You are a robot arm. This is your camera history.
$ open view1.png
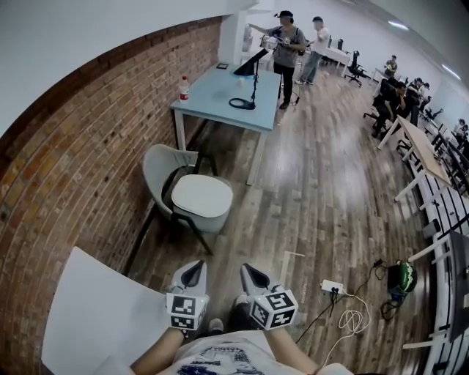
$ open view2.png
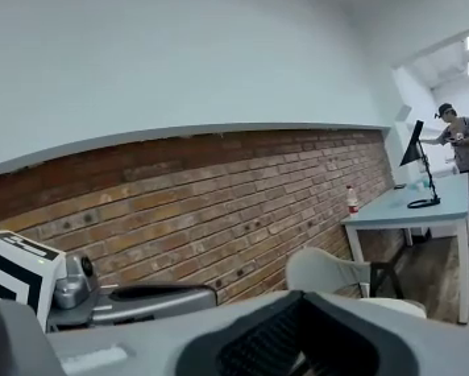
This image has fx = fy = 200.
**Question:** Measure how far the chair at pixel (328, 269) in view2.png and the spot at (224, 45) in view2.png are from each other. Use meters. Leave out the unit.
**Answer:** 1.235

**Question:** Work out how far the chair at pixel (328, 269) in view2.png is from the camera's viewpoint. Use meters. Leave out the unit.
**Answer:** 0.847

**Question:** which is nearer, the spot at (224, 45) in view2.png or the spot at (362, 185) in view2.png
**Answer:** spot at (224, 45) in view2.png

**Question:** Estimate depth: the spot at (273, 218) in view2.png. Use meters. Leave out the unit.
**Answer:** 1.010

